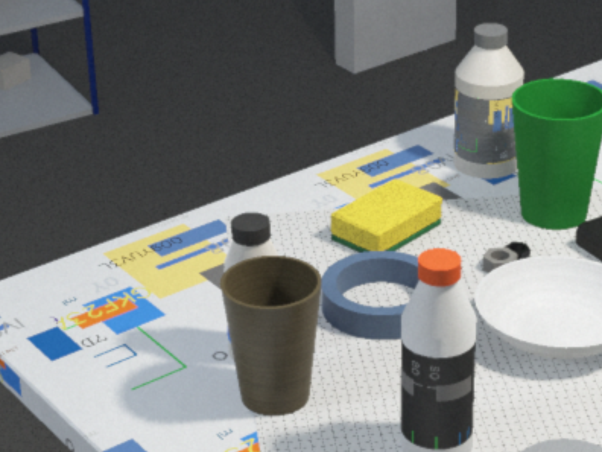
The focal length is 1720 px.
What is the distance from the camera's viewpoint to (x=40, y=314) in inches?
56.37

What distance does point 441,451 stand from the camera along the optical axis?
123.6cm

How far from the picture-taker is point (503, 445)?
1.263m

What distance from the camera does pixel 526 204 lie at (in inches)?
60.35

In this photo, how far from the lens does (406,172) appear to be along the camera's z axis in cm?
163.2

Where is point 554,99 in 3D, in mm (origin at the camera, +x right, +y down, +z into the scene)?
(225, -112, 1540)

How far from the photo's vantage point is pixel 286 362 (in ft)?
4.171

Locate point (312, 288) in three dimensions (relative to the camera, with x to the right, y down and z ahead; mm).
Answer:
(8, 47, 1290)

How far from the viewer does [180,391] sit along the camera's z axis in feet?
4.366

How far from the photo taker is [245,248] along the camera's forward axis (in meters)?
1.314

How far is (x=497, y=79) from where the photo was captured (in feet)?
5.154
